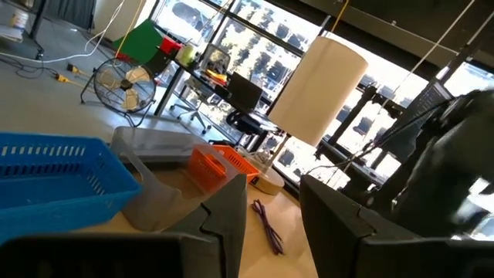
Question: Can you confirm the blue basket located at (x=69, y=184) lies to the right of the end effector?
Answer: No.

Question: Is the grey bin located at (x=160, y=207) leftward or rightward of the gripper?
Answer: Looks like left.

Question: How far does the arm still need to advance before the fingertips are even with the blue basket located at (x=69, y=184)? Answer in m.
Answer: 0.18 m or so.

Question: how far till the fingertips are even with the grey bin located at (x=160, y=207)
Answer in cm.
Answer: 17 cm from the fingertips.

